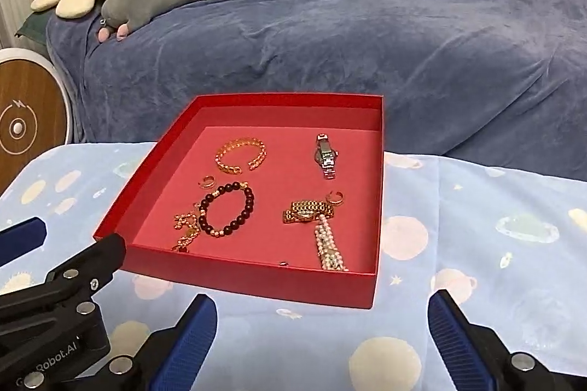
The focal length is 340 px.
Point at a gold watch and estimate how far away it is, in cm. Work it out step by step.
Location: (306, 209)
Endpoints: (284, 212), (334, 210)
Size in the image = √((334 - 284)² + (212 - 210)²) = 50 px
True size ≈ 4.6 cm
Distance from the camera = focal length · true size / size in the image = 340 · 4.6 / 50 = 31.3 cm
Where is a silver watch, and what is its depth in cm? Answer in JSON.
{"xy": [326, 156], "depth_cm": 35.9}
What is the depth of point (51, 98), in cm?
83.1
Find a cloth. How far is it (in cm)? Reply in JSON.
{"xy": [565, 286], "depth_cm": 23.1}
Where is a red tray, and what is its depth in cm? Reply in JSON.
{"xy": [260, 280], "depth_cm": 23.6}
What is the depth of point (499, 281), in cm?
24.4
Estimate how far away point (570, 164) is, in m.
0.68
